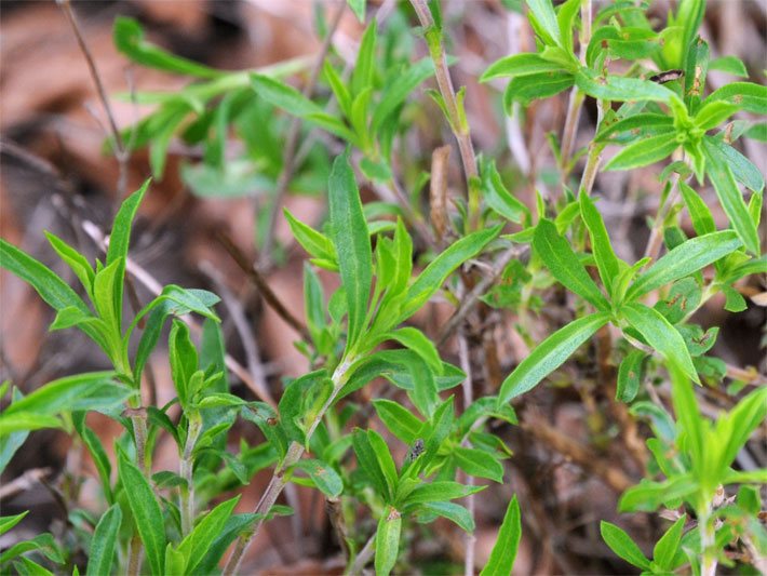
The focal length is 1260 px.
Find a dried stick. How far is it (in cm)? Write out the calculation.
Position in the image: (188, 320)
Opposite edges: (84, 220), (274, 406)
Apparent size = sqrt((274 - 84)^2 + (406 - 220)^2) = 266 px
True size ≈ 7.7 cm
Distance = focal length * true size / apparent size = 1260 * 7.7 / 266 = 36.5 cm
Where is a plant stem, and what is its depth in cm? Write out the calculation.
Position in the image: (280, 473)
Opposite edges: (224, 575), (351, 359)
Apparent size = sqrt((351 - 224)^2 + (575 - 359)^2) = 251 px
True size ≈ 5.5 cm
Distance = focal length * true size / apparent size = 1260 * 5.5 / 251 = 27.6 cm
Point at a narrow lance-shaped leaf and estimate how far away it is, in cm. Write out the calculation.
Position in the image: (350, 242)
Opposite edges: (341, 156), (354, 344)
Apparent size = sqrt((354 - 341)^2 + (344 - 156)^2) = 188 px
True size ≈ 3.9 cm
Distance = focal length * true size / apparent size = 1260 * 3.9 / 188 = 26.1 cm
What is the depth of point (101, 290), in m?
0.26
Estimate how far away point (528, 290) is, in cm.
31.7
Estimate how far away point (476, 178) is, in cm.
31.2
